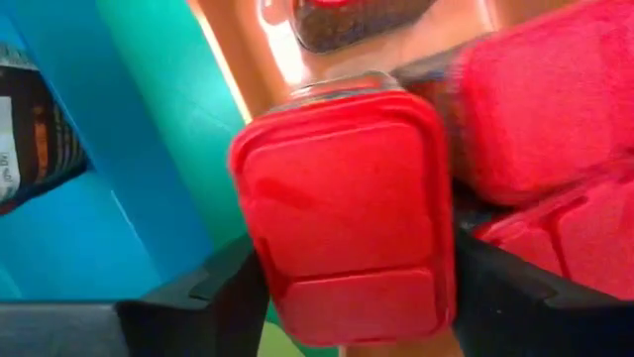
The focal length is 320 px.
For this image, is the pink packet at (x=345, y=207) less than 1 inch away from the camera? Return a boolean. False
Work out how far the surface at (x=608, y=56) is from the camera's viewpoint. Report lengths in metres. 0.080
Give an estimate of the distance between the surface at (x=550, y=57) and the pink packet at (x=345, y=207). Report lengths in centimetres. 6.4
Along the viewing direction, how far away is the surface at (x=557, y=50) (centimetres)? 7.9
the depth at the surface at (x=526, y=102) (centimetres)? 8.2
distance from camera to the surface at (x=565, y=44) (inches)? 3.1
